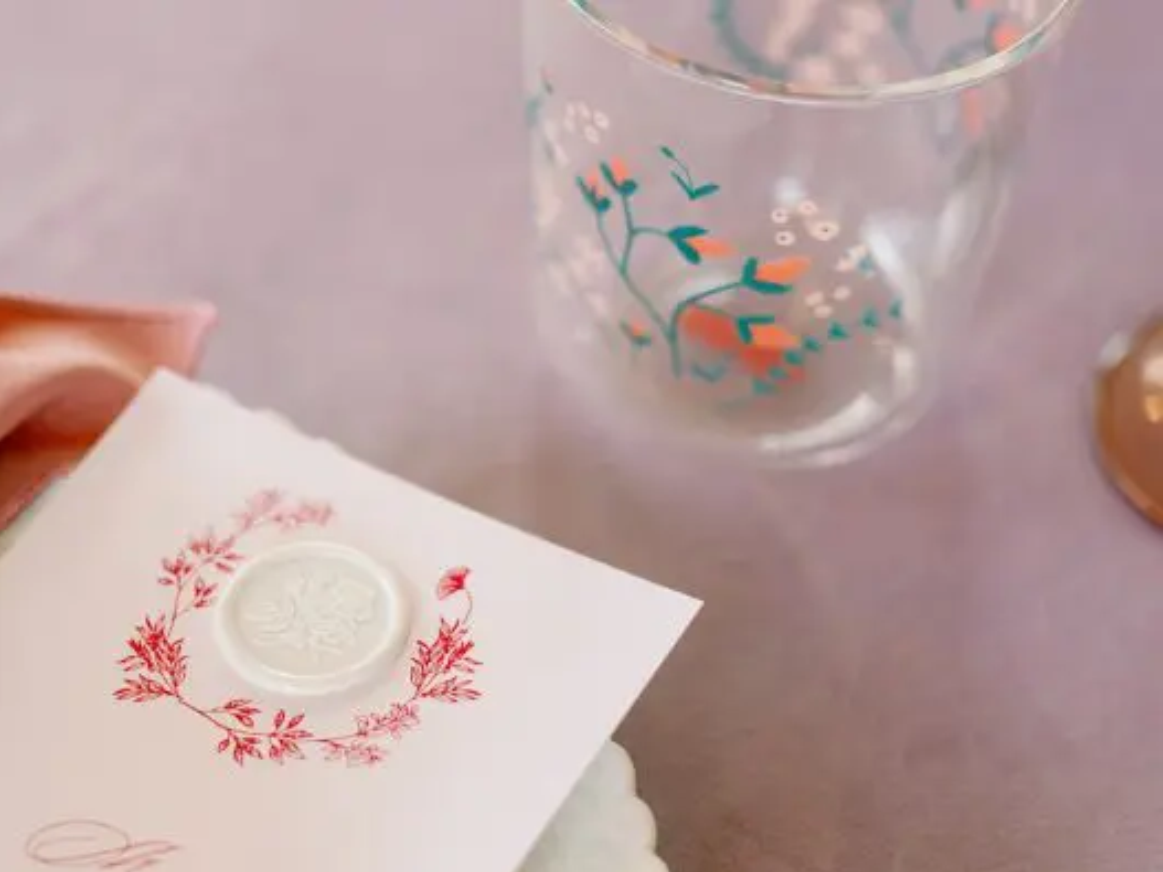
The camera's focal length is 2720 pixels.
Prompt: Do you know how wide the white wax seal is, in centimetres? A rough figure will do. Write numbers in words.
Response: three centimetres

